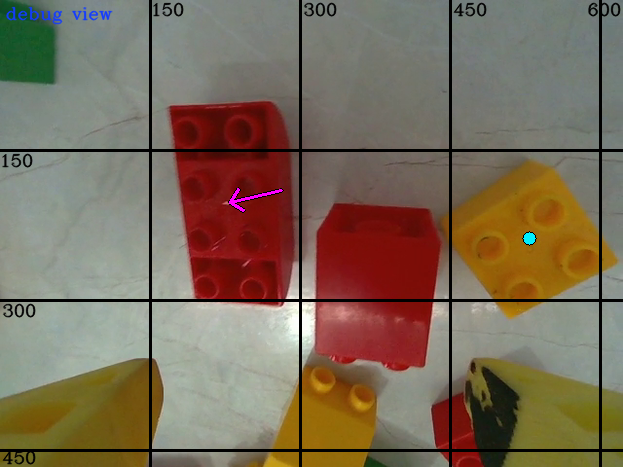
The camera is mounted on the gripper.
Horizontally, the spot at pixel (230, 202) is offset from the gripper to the left.
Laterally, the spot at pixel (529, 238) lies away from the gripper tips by 2 inches right.
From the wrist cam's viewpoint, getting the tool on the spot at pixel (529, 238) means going up.
